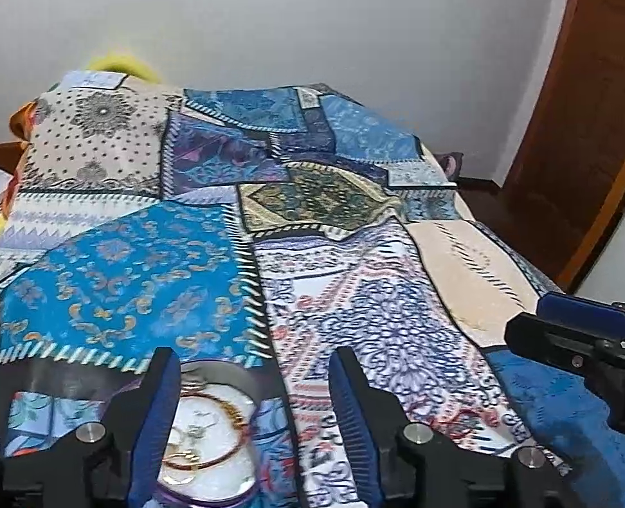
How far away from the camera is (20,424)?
0.182 metres

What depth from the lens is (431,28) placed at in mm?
1500

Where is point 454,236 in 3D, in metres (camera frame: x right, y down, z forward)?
(0.183, -0.023, 0.484)

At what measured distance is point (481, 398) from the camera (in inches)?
10.10

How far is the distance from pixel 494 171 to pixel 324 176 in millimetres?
2039

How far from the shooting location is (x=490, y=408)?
0.251 m

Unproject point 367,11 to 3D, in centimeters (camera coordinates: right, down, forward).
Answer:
(25.3, -97.2, 137.3)

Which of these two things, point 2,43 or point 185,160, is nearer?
point 185,160

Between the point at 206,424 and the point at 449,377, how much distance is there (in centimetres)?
17.2

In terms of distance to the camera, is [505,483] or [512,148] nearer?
[505,483]

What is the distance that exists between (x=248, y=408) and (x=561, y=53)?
231.3 centimetres

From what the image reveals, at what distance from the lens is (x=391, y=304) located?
0.304m

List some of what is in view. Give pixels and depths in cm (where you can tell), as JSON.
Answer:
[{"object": "patchwork bedspread", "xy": [384, 294], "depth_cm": 31.3}, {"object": "red-gold bangle", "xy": [236, 439]}]

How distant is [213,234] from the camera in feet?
1.344

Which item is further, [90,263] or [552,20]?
[552,20]

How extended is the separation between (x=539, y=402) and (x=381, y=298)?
15.8cm

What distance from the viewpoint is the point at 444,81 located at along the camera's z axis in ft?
5.606

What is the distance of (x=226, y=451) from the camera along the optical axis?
202mm
